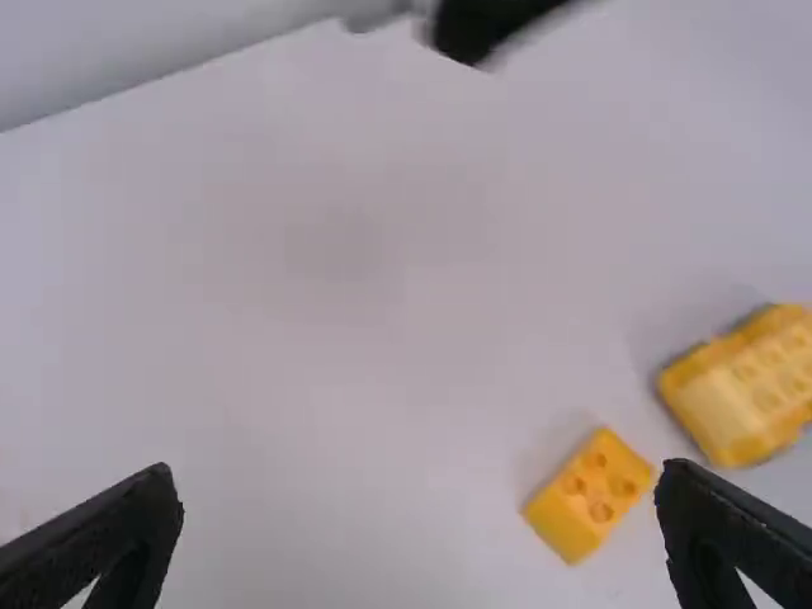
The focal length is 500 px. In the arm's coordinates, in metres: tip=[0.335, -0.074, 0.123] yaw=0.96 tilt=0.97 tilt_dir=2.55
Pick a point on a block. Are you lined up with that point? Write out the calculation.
Block: at (576, 510)
Where the gripper would land, going straight down: (431, 548)
Error right in the image ≈ 0.066 m
Error up in the image ≈ 0.013 m
Image right, in the arm's axes = (cos(yaw), sin(yaw)) = (cos(0.96), sin(0.96)) = (0.574, 0.819)
Image up, in the arm's axes = (-sin(yaw), cos(yaw)) = (-0.819, 0.574)
Move = error right × image right + error up × image up = 0.066 × (0.574, 0.819) + 0.013 × (-0.819, 0.574) = (0.027, 0.062) m
New position = tip + move = (0.335, -0.074) + (0.027, 0.062) = (0.362, -0.012) m
Length of the move = √(0.027² + 0.062²) = 0.068 m
Lined up (within 0.02 m)? 0.068 ≥ 0.02, so no
